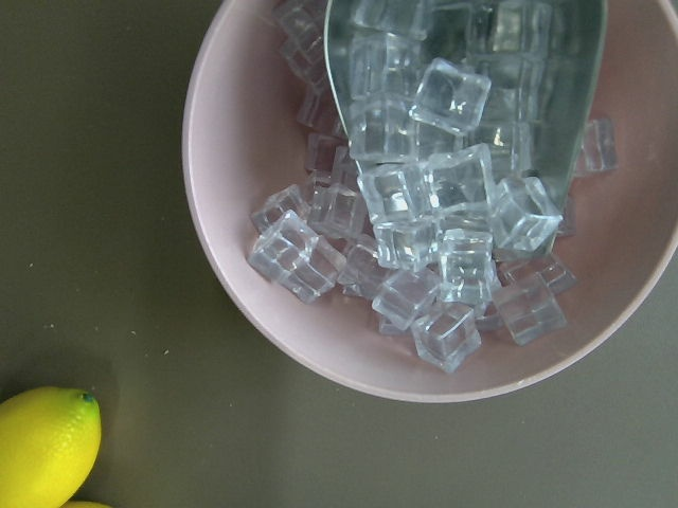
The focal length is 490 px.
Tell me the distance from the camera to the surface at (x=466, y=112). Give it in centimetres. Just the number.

18.6

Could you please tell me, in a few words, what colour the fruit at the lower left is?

Bright yellow

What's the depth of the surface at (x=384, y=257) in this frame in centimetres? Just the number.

21.5

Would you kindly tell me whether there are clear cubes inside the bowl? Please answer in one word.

Yes

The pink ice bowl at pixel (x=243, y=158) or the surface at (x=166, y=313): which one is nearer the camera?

pink ice bowl at pixel (x=243, y=158)

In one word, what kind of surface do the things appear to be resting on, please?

Table

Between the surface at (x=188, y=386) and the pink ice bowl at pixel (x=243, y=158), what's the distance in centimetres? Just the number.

16.0

